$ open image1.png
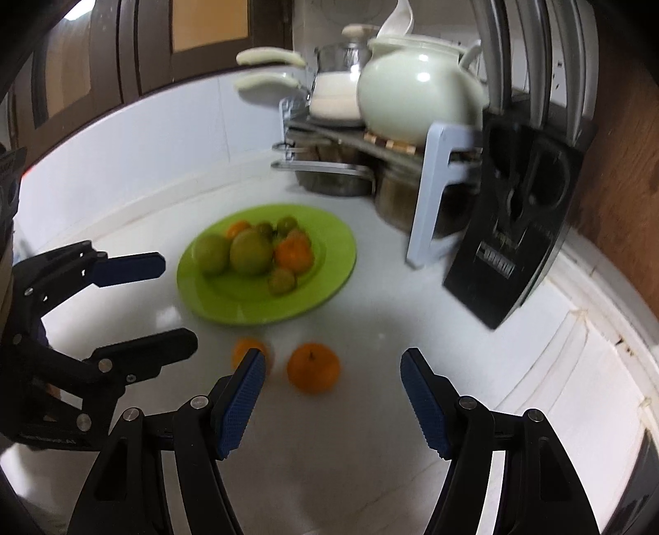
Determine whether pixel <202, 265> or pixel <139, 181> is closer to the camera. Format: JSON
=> {"estimate": "pixel <202, 265>"}
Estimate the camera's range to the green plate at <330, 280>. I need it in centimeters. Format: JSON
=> {"estimate_cm": 26.0}
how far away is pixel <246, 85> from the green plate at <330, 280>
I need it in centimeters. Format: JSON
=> {"estimate_cm": 41.3}
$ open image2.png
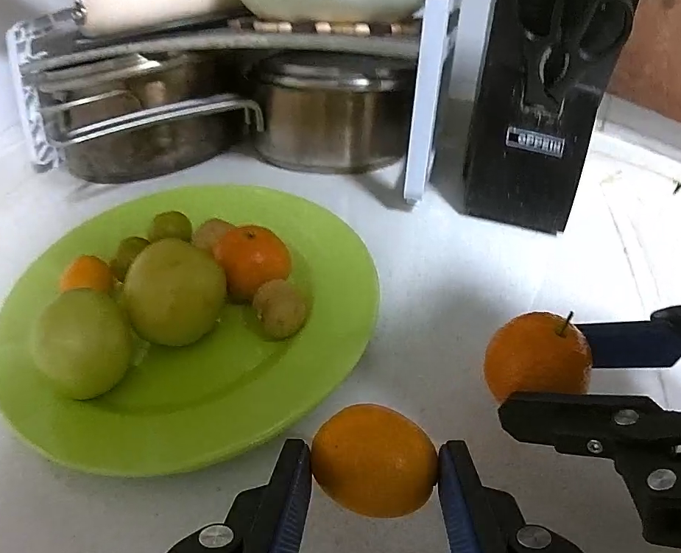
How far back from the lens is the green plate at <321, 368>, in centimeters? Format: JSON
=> {"estimate_cm": 19.3}
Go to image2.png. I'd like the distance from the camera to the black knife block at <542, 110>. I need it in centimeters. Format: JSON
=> {"estimate_cm": 28.0}
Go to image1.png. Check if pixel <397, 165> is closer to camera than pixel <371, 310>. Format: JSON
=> {"estimate": false}
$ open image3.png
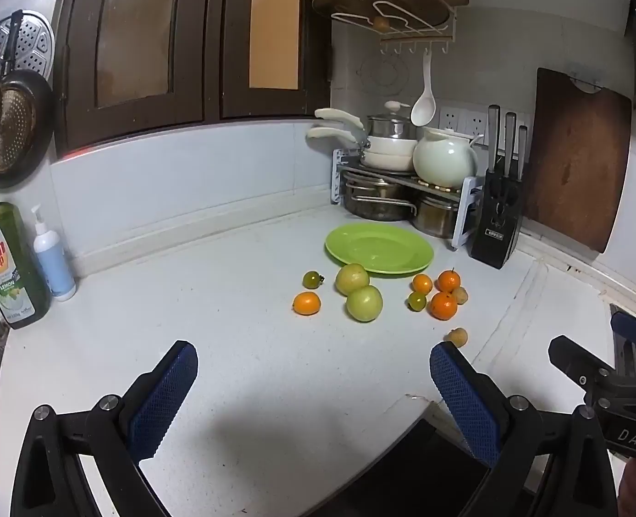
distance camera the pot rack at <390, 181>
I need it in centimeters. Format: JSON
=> {"estimate_cm": 67.5}
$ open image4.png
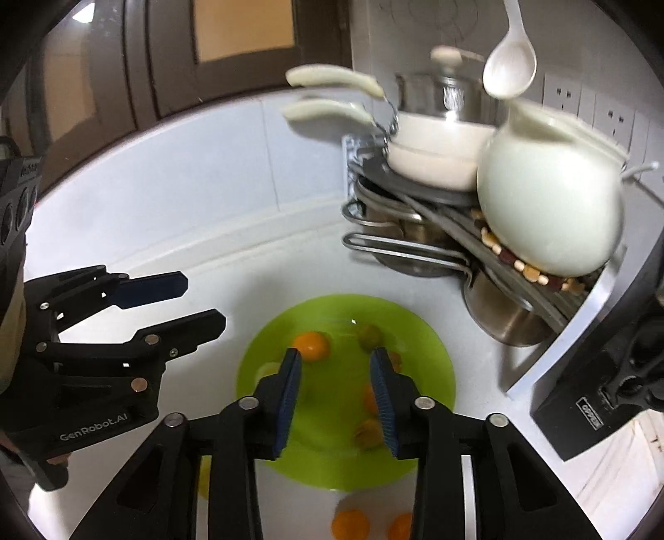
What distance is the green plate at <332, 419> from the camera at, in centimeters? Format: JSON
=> {"estimate_cm": 22.2}
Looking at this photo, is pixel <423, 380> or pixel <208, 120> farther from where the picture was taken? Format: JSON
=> {"estimate": "pixel <208, 120>"}
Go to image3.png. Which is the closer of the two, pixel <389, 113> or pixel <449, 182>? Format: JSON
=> {"estimate": "pixel <449, 182>"}
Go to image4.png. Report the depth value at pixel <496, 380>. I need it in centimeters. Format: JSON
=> {"estimate_cm": 23.6}
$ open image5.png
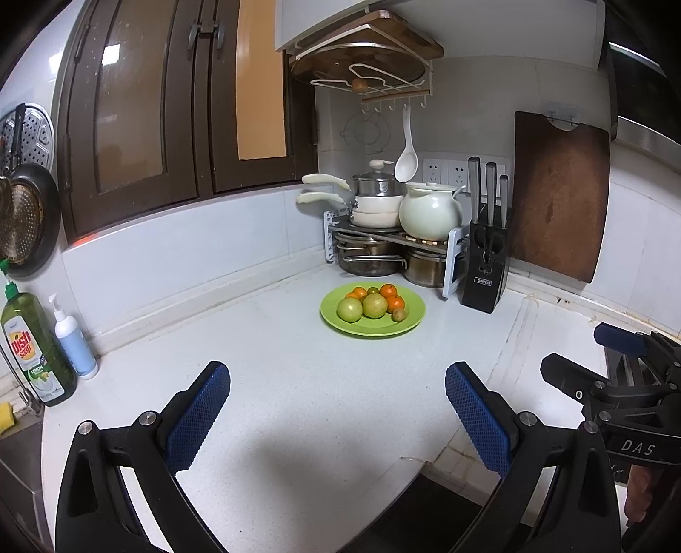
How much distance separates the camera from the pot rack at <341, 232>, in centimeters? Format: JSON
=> {"estimate_cm": 74.3}
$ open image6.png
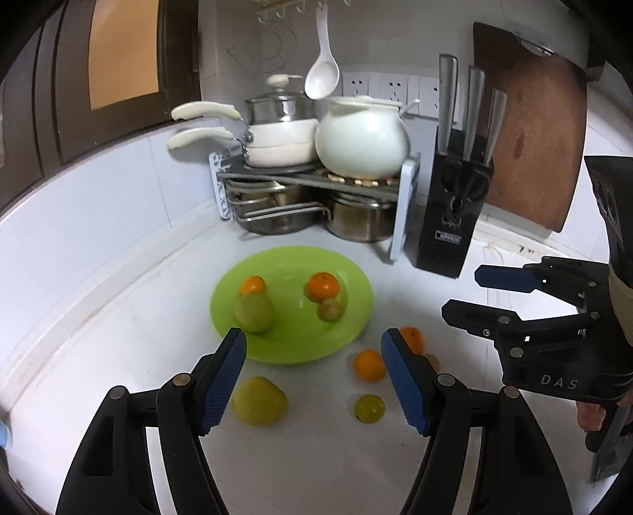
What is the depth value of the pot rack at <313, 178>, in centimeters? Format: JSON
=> {"estimate_cm": 38.4}
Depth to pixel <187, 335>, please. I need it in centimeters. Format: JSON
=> {"estimate_cm": 29.3}
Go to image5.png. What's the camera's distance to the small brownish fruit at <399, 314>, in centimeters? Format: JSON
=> {"estimate_cm": 50.8}
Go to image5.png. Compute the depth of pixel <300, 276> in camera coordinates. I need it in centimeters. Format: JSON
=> {"estimate_cm": 75.1}
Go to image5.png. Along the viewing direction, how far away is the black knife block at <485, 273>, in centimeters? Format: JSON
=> {"estimate_cm": 51.6}
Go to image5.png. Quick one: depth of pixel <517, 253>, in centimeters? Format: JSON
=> {"estimate_cm": 57.2}
